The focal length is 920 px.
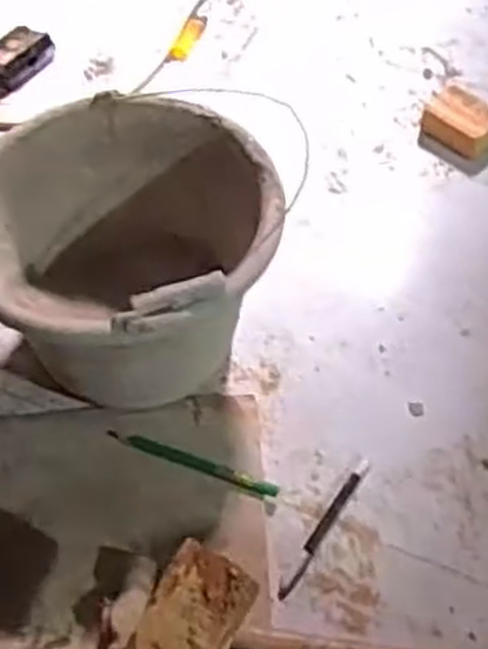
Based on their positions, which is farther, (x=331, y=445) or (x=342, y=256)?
(x=342, y=256)

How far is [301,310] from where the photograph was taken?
3.161 feet

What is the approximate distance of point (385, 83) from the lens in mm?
1149

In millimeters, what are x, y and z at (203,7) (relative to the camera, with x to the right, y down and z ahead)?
(-56, -439, 1247)

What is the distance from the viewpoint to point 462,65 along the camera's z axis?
45.70 inches

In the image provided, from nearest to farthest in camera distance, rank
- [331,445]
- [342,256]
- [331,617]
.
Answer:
[331,617] < [331,445] < [342,256]

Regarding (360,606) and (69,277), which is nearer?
(360,606)

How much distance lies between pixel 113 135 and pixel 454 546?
1.658 ft

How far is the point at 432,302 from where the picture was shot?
3.149 ft

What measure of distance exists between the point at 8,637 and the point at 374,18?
895mm

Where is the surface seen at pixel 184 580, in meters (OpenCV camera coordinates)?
(-0.040, 0.169, 0.620)

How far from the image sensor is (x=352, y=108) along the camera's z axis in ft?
3.668

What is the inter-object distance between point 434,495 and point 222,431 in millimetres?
201

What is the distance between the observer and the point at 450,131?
1060 mm

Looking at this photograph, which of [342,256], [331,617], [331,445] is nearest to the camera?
[331,617]

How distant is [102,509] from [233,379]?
0.189 m

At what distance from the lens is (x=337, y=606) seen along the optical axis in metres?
0.794

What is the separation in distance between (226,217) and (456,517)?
13.34 inches

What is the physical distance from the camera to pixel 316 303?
3.183 feet

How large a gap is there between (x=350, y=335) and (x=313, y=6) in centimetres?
54.2

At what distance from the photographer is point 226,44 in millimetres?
1203

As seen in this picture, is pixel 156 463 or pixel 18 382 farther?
pixel 18 382

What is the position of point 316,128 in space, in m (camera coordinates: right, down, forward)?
(0.087, -0.235, 1.095)
